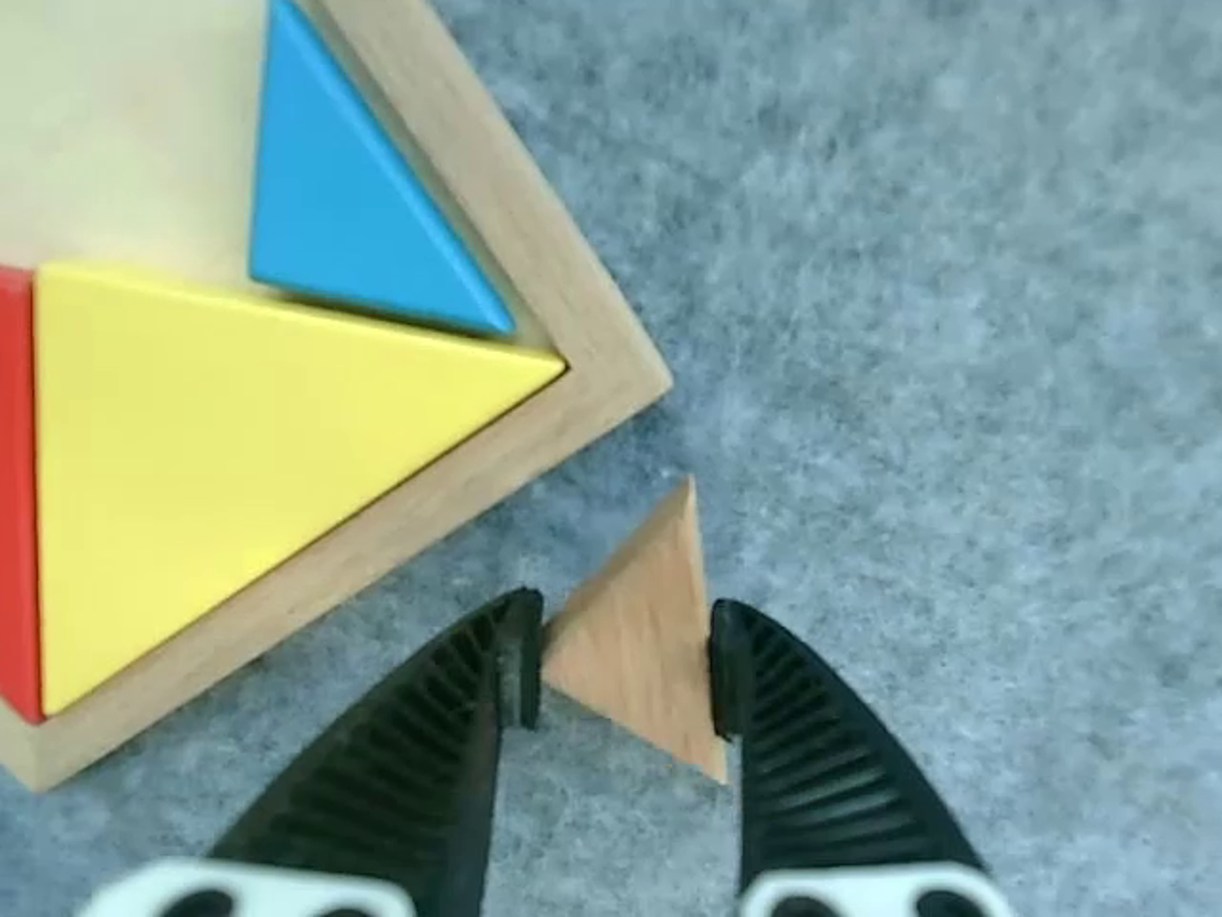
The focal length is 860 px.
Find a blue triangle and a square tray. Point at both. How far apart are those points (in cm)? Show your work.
Blue triangle: pixel (342, 190), depth ≈ 10.8 cm
Square tray: pixel (592, 362), depth ≈ 11.5 cm
Difference in the image plane ≈ 3.7 cm
Depth difference = 11.5 − 10.8 = 0.7 cm
Straight-line distance = √(difference in the image plane² + depth difference²) = √(3.7² + 0.7²) = 3.8 cm
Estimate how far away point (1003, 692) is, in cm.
13.9
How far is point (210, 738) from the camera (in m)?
0.142
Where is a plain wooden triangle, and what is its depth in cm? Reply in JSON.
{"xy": [640, 640], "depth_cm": 11.2}
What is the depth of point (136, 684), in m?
0.130
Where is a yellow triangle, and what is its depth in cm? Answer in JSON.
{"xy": [230, 440], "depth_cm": 11.8}
